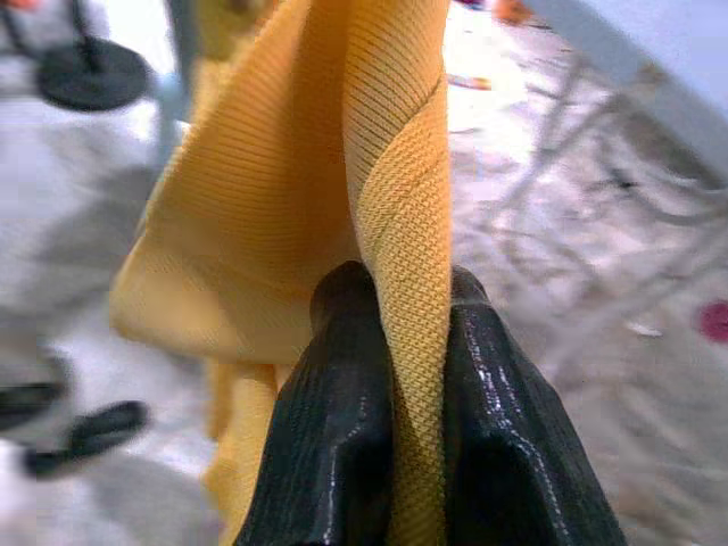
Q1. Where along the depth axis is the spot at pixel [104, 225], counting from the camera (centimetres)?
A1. 98 cm

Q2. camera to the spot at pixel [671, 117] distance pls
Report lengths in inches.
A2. 17 in

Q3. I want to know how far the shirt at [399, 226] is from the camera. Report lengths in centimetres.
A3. 6 cm

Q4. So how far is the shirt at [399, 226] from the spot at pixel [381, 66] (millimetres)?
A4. 22 mm

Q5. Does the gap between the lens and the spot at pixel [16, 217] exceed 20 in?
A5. yes

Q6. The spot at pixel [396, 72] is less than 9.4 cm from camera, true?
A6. yes

